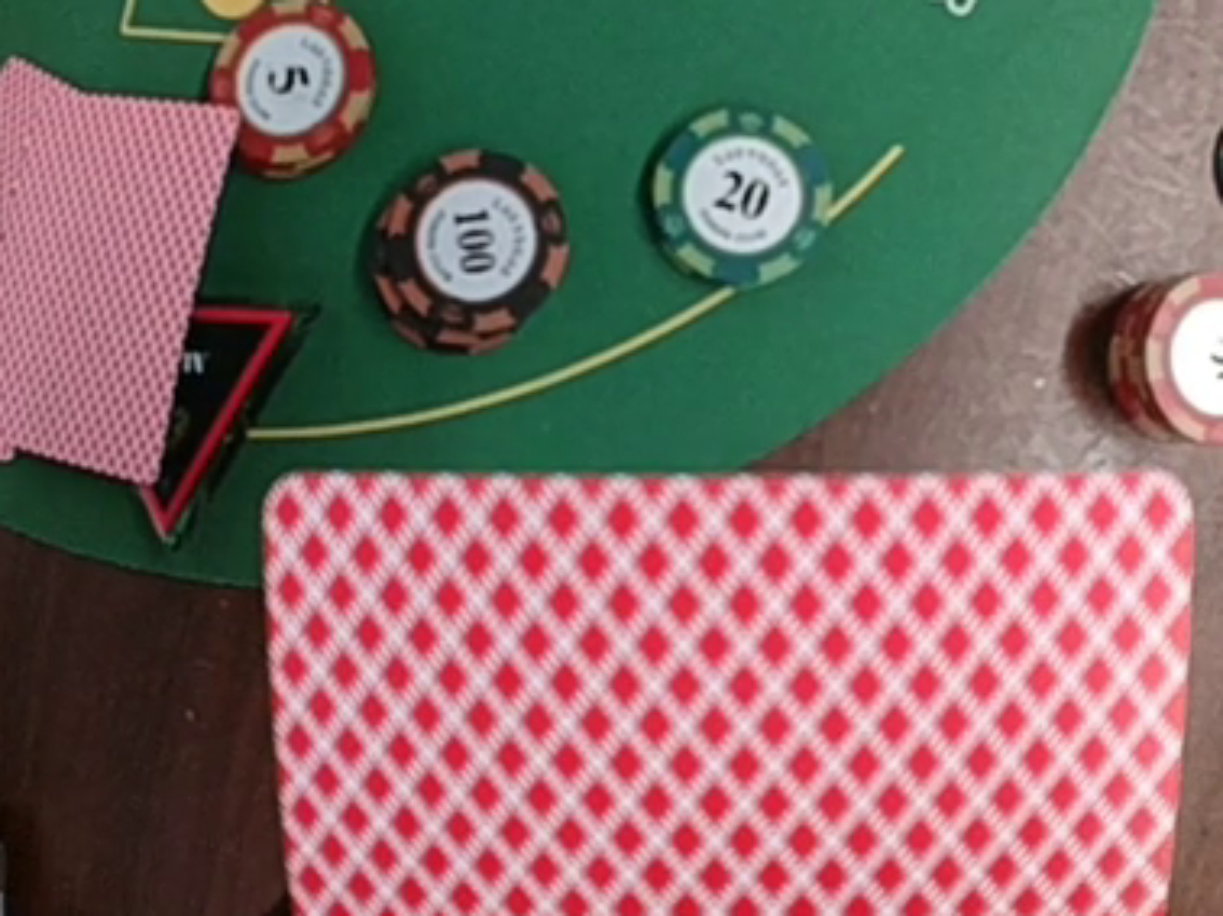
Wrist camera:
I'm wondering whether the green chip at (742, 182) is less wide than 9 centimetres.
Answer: yes
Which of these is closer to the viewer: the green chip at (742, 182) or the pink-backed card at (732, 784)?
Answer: Of the green chip at (742, 182) and the pink-backed card at (732, 784), nearest the camera position is the pink-backed card.
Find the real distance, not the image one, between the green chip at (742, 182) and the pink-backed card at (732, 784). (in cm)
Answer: Straight-line distance, the green chip at (742, 182) to the pink-backed card at (732, 784): 18.8 centimetres.
